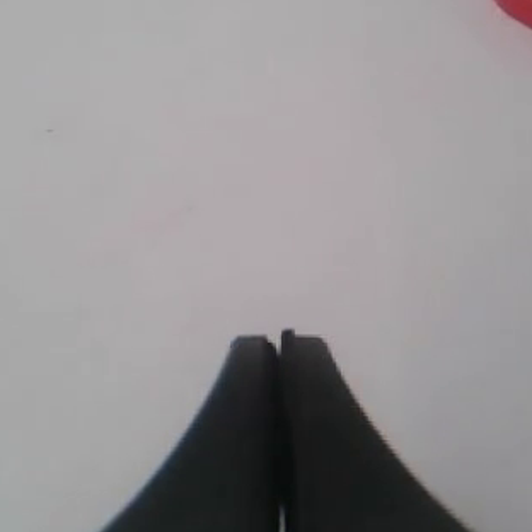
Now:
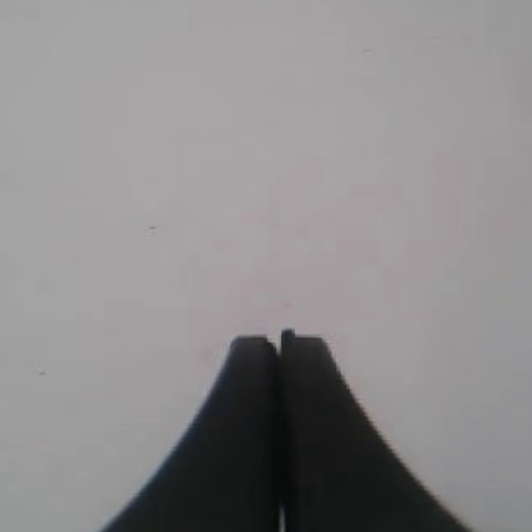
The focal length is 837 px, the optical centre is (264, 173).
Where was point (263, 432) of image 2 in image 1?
on the gripper
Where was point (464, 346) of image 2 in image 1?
[369, 250]
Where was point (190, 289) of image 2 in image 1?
[94, 205]
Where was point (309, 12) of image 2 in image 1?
out of view
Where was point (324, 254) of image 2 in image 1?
[230, 163]
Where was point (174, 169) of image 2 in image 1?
[71, 76]
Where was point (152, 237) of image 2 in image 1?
[52, 152]
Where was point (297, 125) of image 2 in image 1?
[199, 23]
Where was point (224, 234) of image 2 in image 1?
[127, 145]
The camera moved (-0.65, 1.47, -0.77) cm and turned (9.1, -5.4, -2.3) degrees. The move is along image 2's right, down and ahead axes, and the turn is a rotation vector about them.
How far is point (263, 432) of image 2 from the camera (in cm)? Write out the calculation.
Same point in image 1: it moves with the camera, so can't triangulate
Depth by eye: about 8.9 cm
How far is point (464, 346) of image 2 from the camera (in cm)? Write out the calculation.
Same point in image 1: (369, 250)
Lens distortion: small
Corrected for the turn = (369, 250) rotated by (-9.1, 5.4, 2.3) degrees = (449, 396)
Parallax in y = 396 - 346 = 50 px
Pixels from centre = 396 - 173 = 223 px
Depth = (focal length * move down - pixels from centre * move ahead) / parallax = (837 * 1.47 - 223 * (-0.77)) / 50 = (1230.39 - (-171.71)) / 50 = 1402.1 / 50 = 28.0 cm
